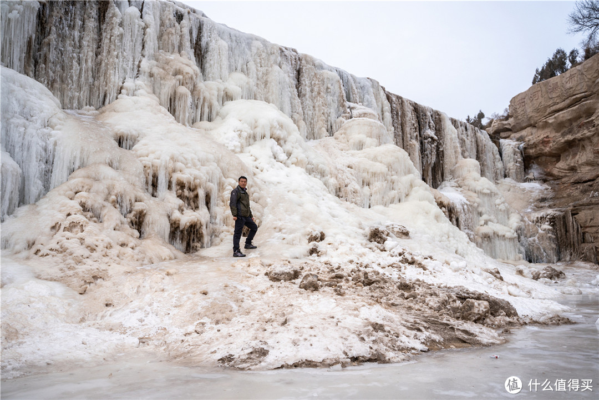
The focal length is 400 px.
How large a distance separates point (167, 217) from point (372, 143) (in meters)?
8.65

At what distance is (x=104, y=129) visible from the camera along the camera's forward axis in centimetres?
811

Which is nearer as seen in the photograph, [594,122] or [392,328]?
[392,328]

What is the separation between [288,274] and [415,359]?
2411 mm

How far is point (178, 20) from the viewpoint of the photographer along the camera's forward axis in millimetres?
11906

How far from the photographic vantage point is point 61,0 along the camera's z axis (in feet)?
31.6

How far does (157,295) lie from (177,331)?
0.85 meters

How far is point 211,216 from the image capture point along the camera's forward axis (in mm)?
7805

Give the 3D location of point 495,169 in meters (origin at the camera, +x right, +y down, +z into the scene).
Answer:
(10.43, -1.64, 21.08)

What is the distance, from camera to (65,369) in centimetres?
315

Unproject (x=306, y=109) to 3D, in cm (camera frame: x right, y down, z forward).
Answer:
(26, -338, 1474)

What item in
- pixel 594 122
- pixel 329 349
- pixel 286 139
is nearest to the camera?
pixel 329 349

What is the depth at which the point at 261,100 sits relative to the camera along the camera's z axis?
526 inches

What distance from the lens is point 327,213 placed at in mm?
8828

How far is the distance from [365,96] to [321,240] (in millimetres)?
11232

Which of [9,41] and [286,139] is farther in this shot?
[286,139]

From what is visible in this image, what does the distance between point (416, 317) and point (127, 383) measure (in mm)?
3095

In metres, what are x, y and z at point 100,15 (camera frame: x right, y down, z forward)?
(-5.16, -4.76, 10.25)

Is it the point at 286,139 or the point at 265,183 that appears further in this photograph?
the point at 286,139

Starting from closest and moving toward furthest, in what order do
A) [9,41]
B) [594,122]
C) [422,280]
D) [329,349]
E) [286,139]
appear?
1. [329,349]
2. [422,280]
3. [9,41]
4. [286,139]
5. [594,122]

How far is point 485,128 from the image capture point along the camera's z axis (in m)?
25.9

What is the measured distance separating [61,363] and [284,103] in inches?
458

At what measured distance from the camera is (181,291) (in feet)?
15.7
